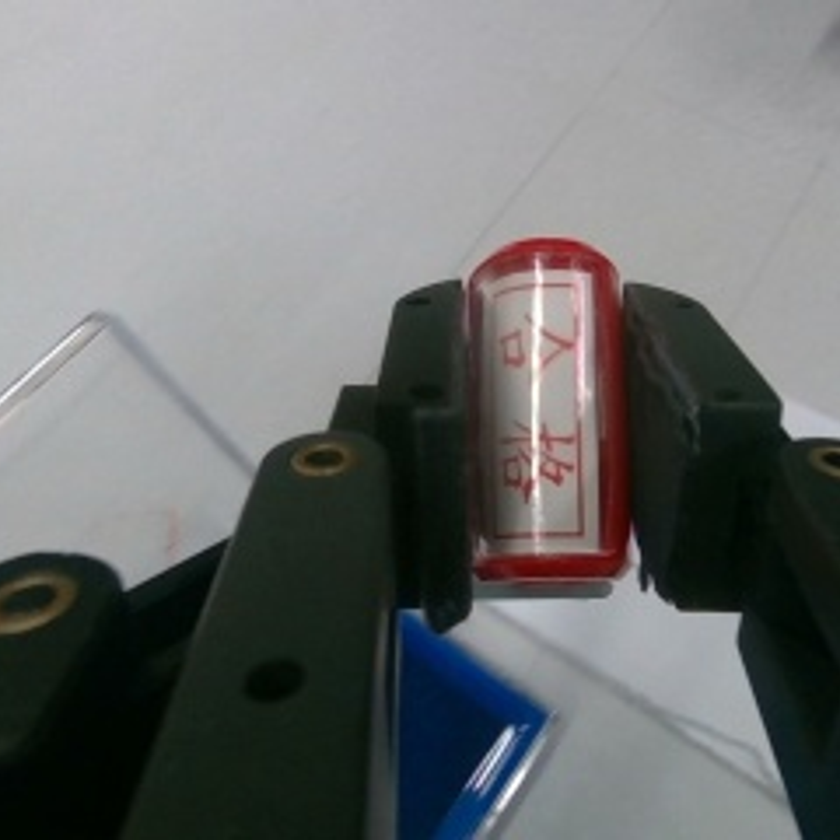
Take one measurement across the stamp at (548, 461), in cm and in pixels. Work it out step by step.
Actual size ≈ 4.8 cm
Edge pixels: (541, 239), (552, 582)
Size in the image = √((552 - 541)² + (582 - 239)²) = 343 px
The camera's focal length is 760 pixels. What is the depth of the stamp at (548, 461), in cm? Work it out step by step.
Depth = focal length · actual size / size in the image = 760 · 4.8 / 343 = 10.6 cm
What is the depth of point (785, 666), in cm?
7.7
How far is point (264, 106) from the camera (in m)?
0.30
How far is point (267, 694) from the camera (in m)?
0.06
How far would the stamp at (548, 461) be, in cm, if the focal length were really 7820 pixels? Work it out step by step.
Depth = focal length · actual size / size in the image = 7820 · 4.8 / 343 = 109.4 cm
